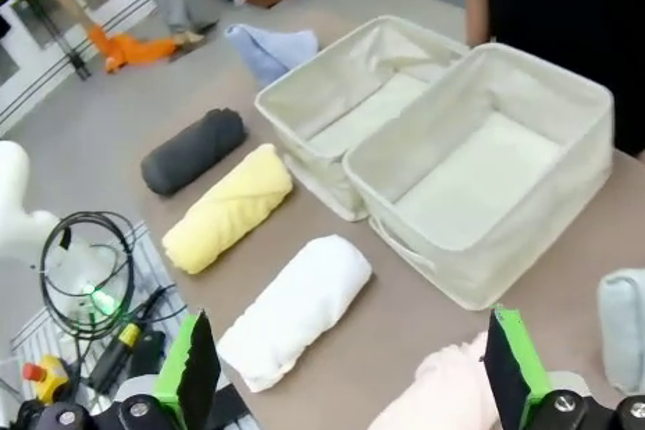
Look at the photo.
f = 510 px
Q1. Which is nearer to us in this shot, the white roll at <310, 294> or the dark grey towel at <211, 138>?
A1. The white roll is closer to the camera.

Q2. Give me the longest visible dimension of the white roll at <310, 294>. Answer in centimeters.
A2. Looks like 20.6 cm.

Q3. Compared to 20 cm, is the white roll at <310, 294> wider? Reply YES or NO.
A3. NO

